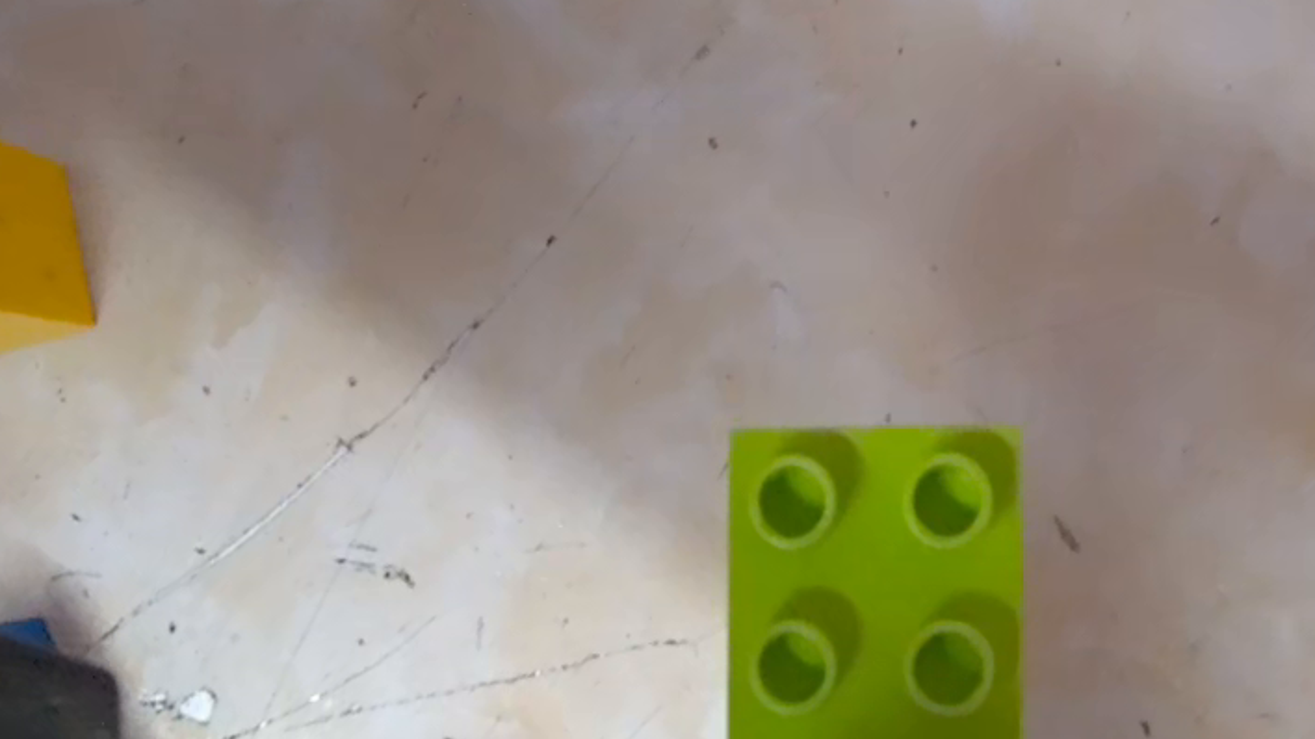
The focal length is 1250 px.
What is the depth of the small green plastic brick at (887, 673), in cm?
13.0
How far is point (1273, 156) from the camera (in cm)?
21.7
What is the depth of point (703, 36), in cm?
23.0
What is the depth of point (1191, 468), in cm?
21.9
